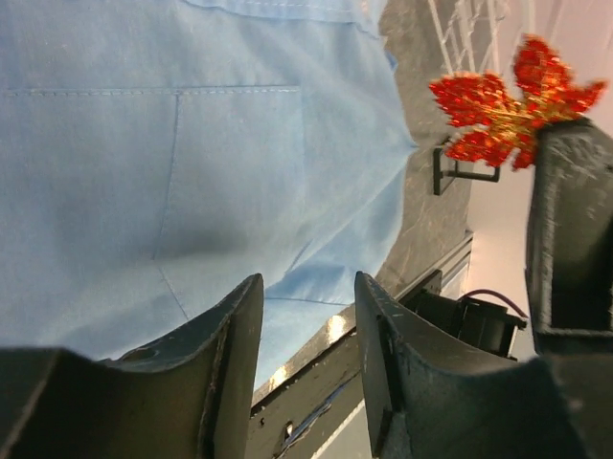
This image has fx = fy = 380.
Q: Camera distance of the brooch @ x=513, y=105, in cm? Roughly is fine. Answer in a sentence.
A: The photo places the brooch @ x=513, y=105 at a depth of 12 centimeters.
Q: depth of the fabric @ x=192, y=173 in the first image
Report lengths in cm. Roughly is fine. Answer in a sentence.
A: The z-distance from the camera to the fabric @ x=192, y=173 in the first image is 17 centimeters.
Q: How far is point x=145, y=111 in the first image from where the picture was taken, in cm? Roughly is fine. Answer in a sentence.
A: Point x=145, y=111 in the first image is at a depth of 15 centimeters.
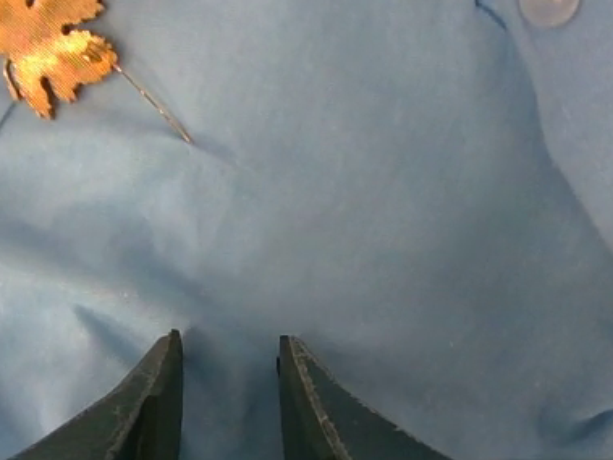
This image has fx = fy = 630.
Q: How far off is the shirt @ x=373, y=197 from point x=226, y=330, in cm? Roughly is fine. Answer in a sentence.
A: Taking depth into account, point x=226, y=330 and the shirt @ x=373, y=197 are 5 centimeters apart.
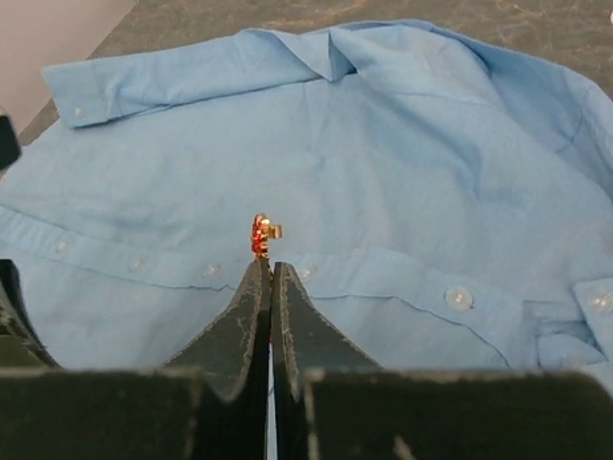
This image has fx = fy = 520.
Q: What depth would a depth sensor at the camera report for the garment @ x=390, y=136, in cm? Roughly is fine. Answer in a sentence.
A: Looking through the camera, the garment @ x=390, y=136 is about 39 centimeters away.
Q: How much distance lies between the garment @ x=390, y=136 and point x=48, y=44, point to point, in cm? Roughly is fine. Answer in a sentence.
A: The straight-line distance between the garment @ x=390, y=136 and point x=48, y=44 is 50 centimeters.
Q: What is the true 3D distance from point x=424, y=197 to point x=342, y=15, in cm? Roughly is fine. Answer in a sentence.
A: A straight line from point x=424, y=197 to point x=342, y=15 would be 26 centimeters long.
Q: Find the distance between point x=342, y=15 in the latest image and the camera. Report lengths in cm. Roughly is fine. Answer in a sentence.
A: The camera sees point x=342, y=15 in the latest image at a depth of 52 centimeters.
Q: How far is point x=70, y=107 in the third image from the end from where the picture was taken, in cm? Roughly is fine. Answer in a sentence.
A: Looking through the camera, point x=70, y=107 in the third image from the end is about 14 centimeters away.
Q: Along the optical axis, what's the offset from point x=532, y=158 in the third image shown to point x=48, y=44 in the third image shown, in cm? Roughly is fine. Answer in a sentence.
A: Point x=48, y=44 in the third image shown is more remote from the camera than point x=532, y=158 in the third image shown by 32 centimeters.
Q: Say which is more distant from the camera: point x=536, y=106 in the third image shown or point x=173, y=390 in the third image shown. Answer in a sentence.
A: Measured from the camera, the farther of point x=536, y=106 in the third image shown and point x=173, y=390 in the third image shown is point x=536, y=106 in the third image shown.
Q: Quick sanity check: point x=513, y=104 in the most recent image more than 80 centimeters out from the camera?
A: Nope.
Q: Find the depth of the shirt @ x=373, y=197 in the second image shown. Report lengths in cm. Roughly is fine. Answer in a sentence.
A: Seen from the camera, the shirt @ x=373, y=197 in the second image shown lies at a depth of 14 centimeters.
